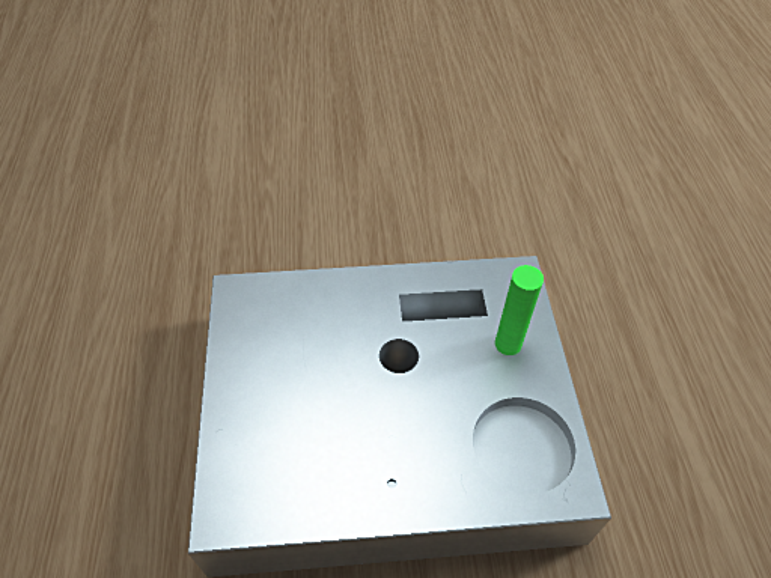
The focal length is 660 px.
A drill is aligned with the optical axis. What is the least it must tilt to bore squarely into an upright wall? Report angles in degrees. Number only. 53
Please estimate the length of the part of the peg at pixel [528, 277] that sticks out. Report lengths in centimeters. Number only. 5
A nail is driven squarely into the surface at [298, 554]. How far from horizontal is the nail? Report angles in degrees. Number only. 0
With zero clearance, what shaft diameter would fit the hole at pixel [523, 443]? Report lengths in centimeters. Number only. 4
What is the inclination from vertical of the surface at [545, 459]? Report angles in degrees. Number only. 90
